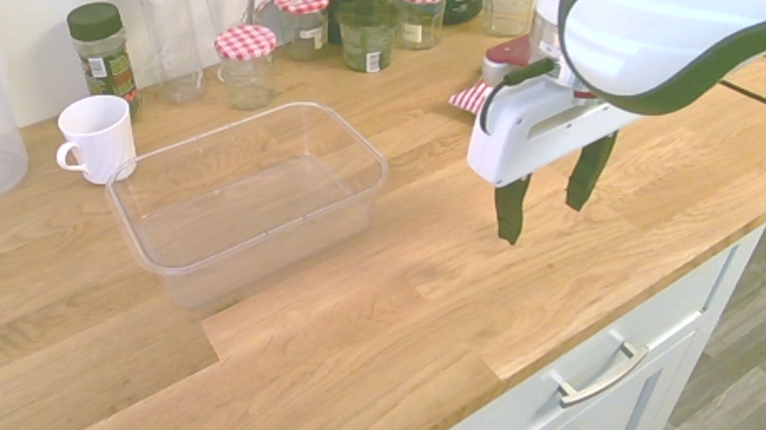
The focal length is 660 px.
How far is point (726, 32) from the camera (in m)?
0.32
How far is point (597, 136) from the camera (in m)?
0.57
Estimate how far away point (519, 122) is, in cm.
49.8
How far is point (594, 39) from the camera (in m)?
0.36
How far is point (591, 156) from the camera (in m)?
0.61
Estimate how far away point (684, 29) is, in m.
0.33
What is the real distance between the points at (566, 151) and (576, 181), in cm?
9.6
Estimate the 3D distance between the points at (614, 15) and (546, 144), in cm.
19.6
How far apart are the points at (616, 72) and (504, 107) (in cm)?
13.7
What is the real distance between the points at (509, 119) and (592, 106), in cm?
9.9
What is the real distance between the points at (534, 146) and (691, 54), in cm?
19.7
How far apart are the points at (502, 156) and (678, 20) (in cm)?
19.6
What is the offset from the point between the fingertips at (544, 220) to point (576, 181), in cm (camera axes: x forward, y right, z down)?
0.2, 3.1, -3.7
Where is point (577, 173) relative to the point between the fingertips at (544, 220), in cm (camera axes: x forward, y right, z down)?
-0.4, 3.0, -4.5
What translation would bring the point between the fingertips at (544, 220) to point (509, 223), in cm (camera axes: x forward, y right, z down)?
-3.5, -4.5, -0.2
